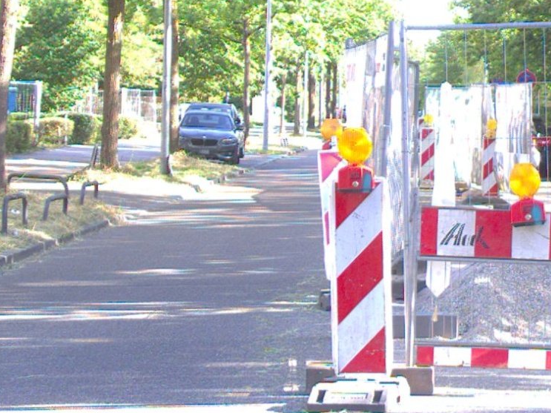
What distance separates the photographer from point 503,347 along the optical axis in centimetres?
1599

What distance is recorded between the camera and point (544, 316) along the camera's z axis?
18.1m

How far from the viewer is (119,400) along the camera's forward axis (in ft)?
45.6

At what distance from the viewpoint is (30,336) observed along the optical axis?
1809 centimetres

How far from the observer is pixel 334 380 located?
44.8 ft

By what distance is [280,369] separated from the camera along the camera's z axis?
15.4m

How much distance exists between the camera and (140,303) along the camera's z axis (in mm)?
20690

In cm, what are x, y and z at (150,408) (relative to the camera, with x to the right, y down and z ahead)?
(-65, 105, 1338)

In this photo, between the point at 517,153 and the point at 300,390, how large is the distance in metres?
28.1

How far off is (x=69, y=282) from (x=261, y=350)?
24.0 feet

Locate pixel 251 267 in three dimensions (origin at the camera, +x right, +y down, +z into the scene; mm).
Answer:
(-234, 593, 25185)

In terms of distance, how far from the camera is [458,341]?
16882 mm

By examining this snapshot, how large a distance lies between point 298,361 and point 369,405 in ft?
9.64

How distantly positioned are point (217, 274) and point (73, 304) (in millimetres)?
3613

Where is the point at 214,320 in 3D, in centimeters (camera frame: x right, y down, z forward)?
(-45, 84, 1894)

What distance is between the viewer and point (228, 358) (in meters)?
16.0
